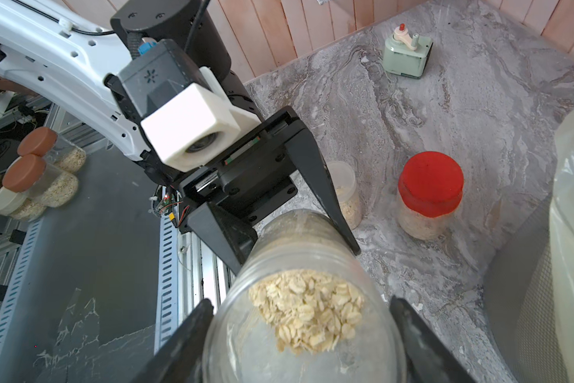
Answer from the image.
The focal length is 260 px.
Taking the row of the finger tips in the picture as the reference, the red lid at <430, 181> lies above it.
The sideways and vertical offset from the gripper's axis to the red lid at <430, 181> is 0.141 m to the right and 0.060 m down.
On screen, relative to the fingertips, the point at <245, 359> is lower.
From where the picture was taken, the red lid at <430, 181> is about 0.299 m away.
